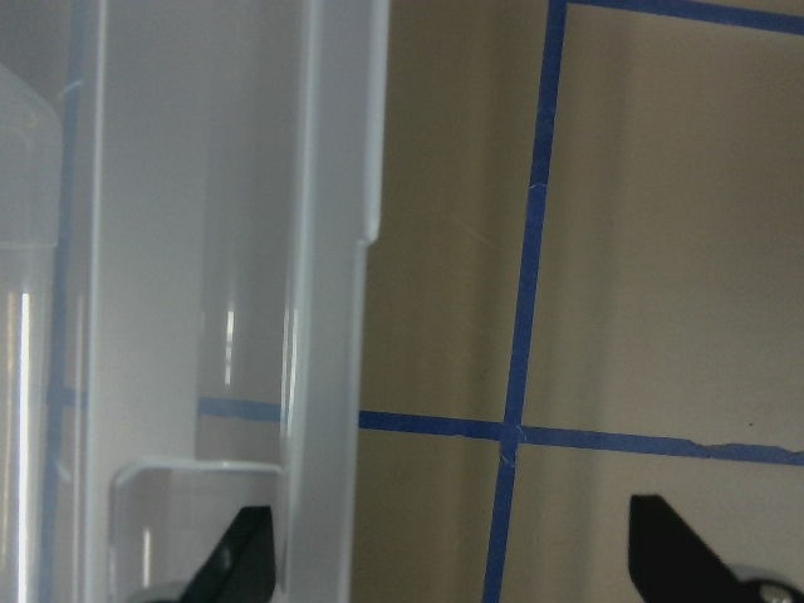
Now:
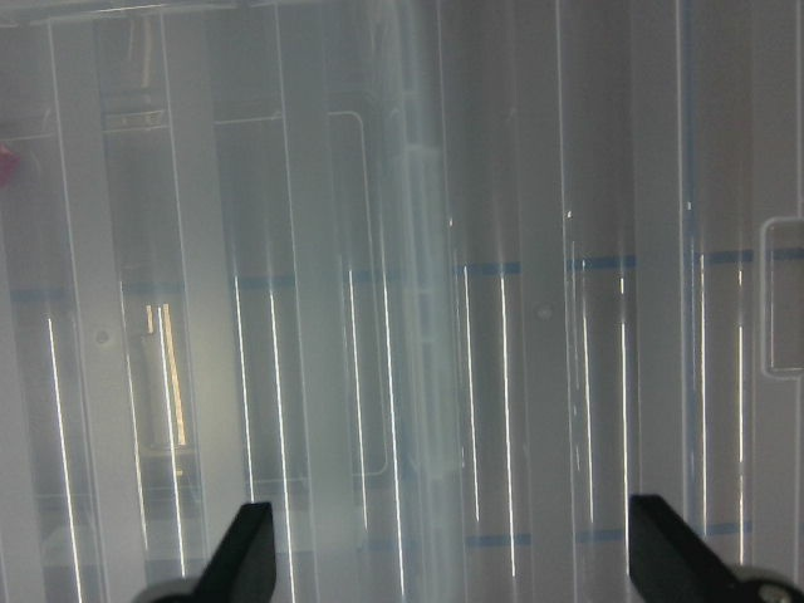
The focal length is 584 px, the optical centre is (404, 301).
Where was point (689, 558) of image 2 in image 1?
on the gripper
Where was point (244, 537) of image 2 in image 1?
on the gripper
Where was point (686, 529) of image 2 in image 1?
on the gripper
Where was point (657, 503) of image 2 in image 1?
on the gripper
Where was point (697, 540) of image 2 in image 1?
on the gripper
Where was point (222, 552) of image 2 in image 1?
on the gripper
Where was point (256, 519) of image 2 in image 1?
on the gripper
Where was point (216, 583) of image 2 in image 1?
on the gripper
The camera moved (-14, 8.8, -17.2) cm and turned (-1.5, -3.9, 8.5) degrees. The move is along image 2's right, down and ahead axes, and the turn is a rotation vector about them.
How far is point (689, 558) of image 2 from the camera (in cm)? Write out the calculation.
Match in image 1: it moves with the camera, so can't triangulate
Depth by eye ≈ 11.5 cm
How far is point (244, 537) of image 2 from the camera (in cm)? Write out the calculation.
Match in image 1: it moves with the camera, so can't triangulate
Depth by eye ≈ 12.6 cm
